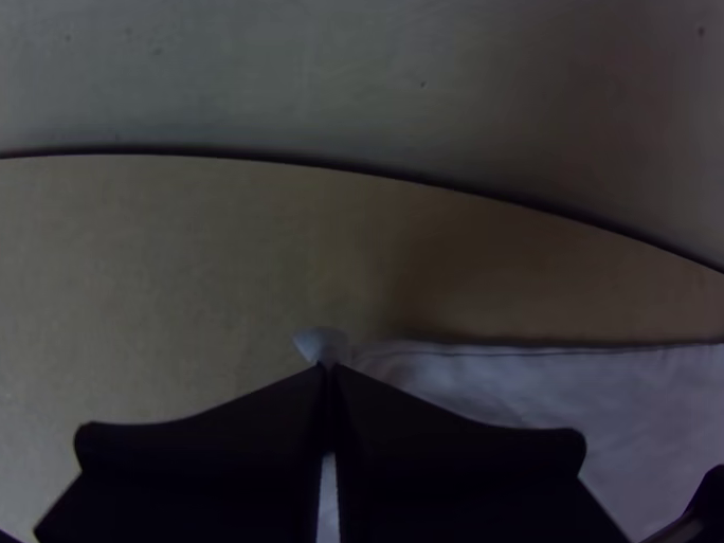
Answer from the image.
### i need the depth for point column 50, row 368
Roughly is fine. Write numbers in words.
One hundred thirty millimetres.

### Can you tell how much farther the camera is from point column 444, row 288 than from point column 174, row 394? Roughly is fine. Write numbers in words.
Thirty-five millimetres.

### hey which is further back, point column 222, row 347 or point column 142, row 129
Point column 142, row 129.

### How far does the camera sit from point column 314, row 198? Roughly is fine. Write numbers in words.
One hundred eighty millimetres.

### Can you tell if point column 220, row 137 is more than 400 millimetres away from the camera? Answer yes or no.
No.

